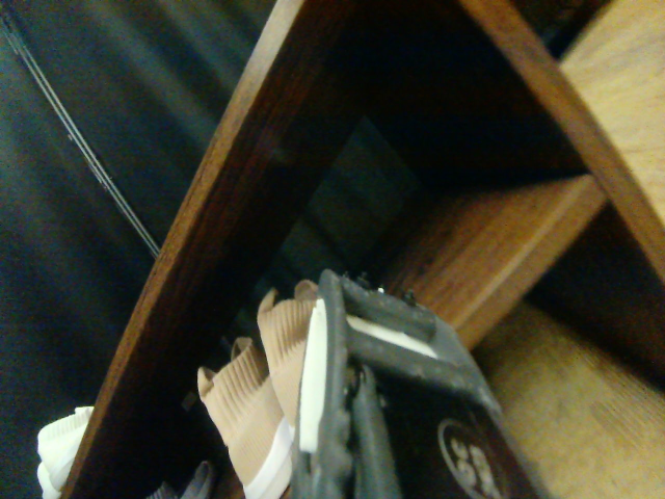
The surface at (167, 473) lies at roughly 332 millimetres from the camera.
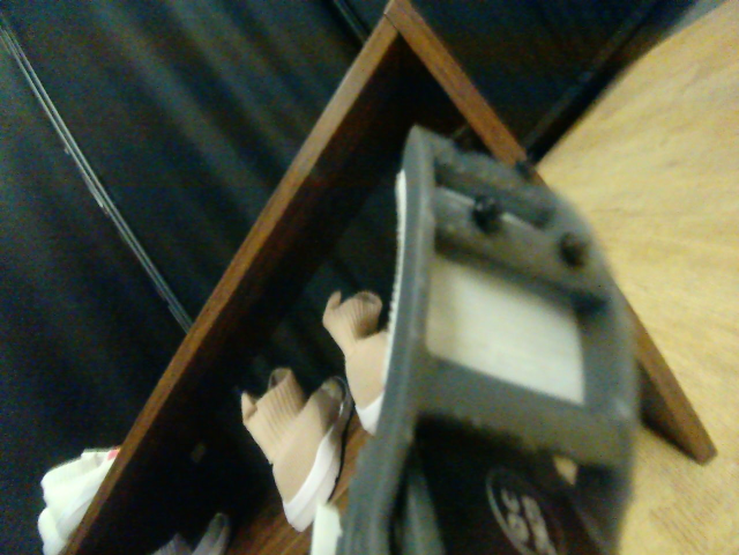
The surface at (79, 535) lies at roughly 283 millimetres from the camera.
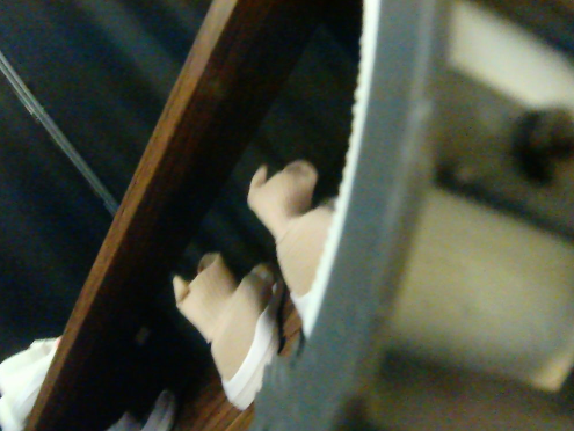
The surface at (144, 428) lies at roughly 368 millimetres from the camera.
